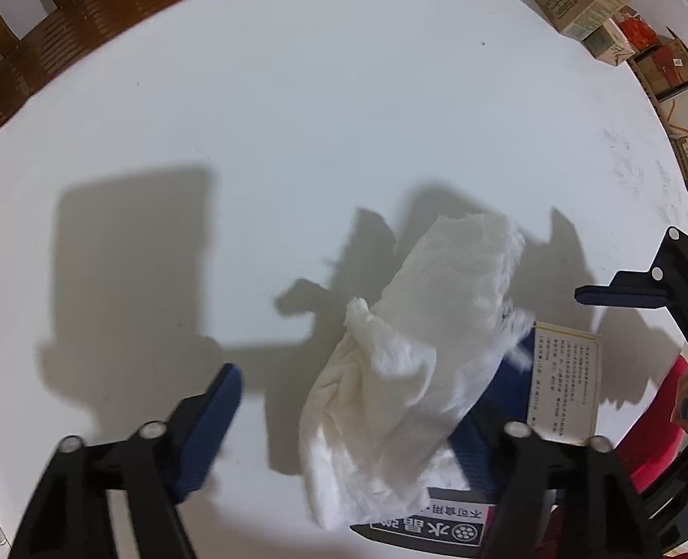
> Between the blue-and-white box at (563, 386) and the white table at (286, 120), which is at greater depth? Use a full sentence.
Of the blue-and-white box at (563, 386) and the white table at (286, 120), the one sitting further away is the white table.
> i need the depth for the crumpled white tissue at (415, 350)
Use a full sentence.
The distance between the lens and the crumpled white tissue at (415, 350) is 8.7 cm.
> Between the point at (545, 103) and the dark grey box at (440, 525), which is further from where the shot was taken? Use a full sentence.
Of the dark grey box at (440, 525) and the point at (545, 103), the more distant from the viewpoint is the point at (545, 103).
